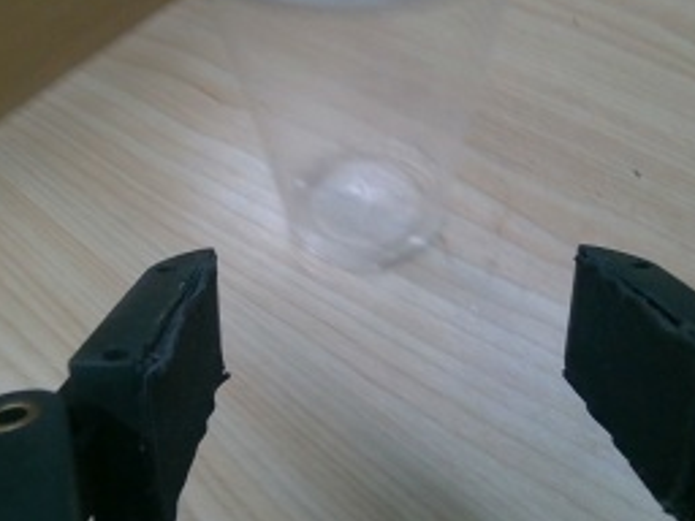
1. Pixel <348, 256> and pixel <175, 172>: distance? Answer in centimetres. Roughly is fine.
7cm.
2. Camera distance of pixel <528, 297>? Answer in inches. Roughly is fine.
6in.
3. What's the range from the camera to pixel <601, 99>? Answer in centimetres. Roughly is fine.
20cm.
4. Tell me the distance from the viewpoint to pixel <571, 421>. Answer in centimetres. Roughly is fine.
15cm.
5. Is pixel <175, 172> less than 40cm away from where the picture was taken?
Yes.
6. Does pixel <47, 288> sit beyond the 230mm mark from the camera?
No.
